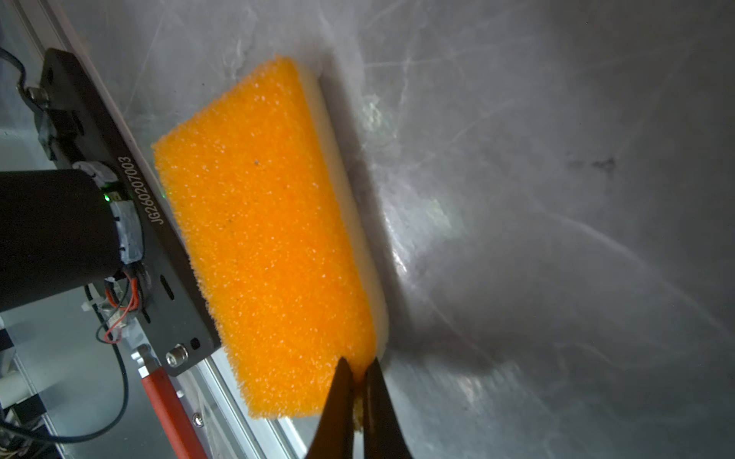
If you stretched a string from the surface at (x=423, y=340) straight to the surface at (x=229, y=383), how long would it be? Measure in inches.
Approx. 5.2 in

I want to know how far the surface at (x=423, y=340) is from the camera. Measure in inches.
Approx. 3.7 in

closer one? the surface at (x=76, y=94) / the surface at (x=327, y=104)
The surface at (x=327, y=104)

